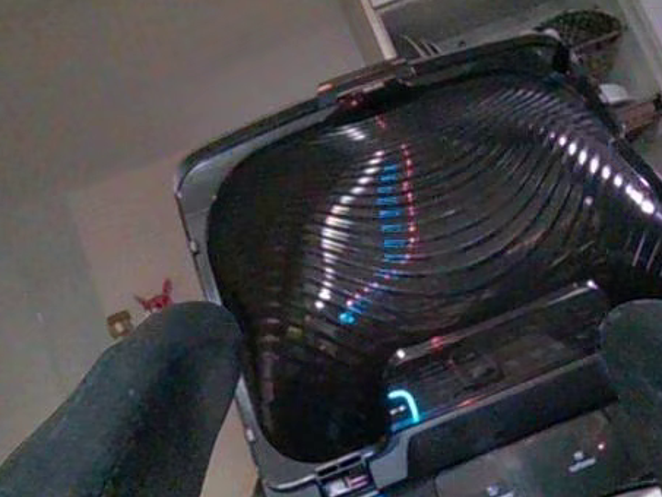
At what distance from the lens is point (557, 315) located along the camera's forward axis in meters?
0.55

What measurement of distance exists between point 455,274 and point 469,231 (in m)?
0.05

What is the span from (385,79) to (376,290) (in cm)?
24.8

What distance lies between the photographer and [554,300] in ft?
1.80

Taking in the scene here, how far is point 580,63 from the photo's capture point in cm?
67.0

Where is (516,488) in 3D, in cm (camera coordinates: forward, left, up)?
(52.9, -17.2, -22.4)

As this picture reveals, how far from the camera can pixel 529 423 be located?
54.4 cm

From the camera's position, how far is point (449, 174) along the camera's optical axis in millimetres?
599

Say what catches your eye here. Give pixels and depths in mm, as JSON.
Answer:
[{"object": "ribbed lid", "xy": [415, 297], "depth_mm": 557}]

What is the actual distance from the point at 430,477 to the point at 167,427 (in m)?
0.52

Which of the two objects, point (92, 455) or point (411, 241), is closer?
point (92, 455)

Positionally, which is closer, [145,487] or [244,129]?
[145,487]

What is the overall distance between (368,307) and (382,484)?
0.534 feet

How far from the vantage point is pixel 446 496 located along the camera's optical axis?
1.749 ft

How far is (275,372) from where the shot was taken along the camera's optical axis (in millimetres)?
552

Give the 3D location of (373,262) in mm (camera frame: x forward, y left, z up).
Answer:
(574, -42, -14)

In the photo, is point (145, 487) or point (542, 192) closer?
point (145, 487)

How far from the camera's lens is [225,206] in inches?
24.94
